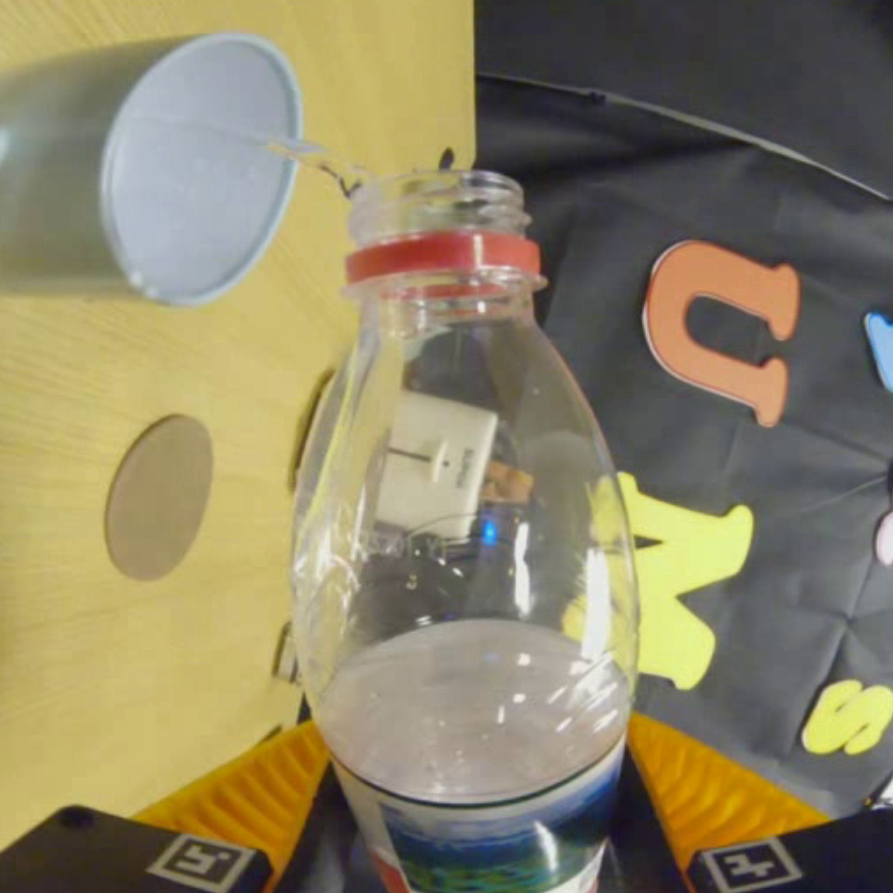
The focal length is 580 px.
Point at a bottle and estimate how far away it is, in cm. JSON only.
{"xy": [460, 523], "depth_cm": 8.6}
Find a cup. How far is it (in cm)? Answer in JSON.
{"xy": [93, 181], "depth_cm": 7.5}
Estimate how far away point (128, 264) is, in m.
0.093
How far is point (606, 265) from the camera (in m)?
0.886
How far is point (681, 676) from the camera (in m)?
0.909
